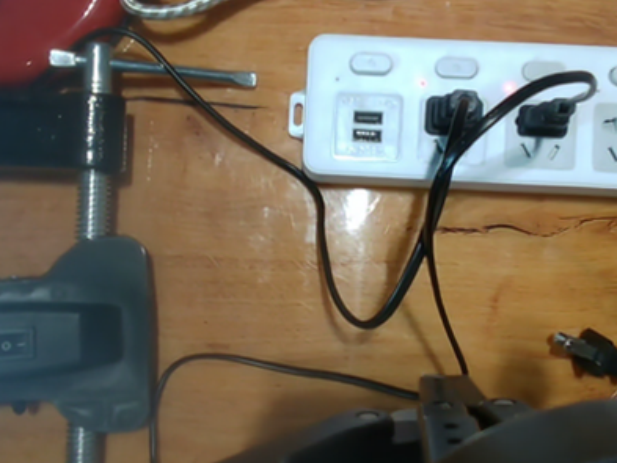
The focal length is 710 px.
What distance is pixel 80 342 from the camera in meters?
0.33

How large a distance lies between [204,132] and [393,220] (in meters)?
0.11

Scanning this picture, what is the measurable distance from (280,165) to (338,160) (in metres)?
0.04

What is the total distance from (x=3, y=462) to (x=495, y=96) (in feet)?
1.01

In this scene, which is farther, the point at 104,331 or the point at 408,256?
the point at 408,256

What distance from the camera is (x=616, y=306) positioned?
36.6 cm

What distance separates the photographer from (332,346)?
36.9cm

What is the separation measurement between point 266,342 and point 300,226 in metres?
0.06

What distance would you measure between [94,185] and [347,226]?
5.06 inches

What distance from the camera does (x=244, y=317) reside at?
1.216 feet

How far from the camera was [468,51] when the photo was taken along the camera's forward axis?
0.34m

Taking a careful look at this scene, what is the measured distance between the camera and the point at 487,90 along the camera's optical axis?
1.128 ft

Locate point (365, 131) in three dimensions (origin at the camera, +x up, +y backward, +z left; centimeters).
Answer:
(4.9, -34.6, -2.8)

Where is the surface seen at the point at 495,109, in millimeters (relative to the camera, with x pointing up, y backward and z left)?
(55, -317, -84)

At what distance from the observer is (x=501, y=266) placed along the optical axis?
0.37 m

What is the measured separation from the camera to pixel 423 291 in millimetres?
369

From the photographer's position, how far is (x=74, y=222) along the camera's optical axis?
14.75 inches

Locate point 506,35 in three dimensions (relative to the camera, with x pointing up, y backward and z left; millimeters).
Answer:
(105, -377, -105)

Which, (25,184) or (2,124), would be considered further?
(25,184)

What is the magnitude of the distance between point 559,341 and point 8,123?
0.29 m

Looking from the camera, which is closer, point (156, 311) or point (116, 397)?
point (116, 397)
